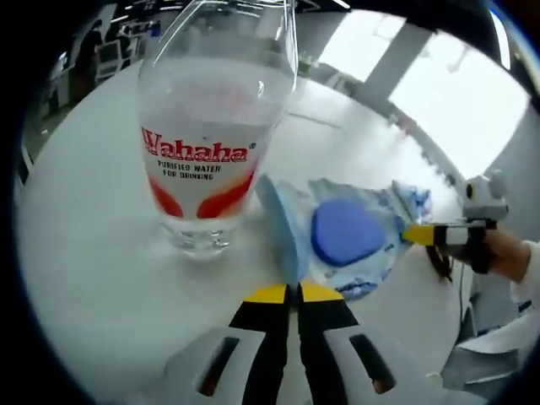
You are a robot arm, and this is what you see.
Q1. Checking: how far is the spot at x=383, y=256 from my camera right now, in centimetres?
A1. 18.0 cm

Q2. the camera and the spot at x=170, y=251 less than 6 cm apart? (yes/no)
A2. no

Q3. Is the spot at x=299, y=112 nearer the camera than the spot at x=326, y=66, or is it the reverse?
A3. the spot at x=299, y=112

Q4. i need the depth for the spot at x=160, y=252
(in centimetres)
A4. 11.0 cm

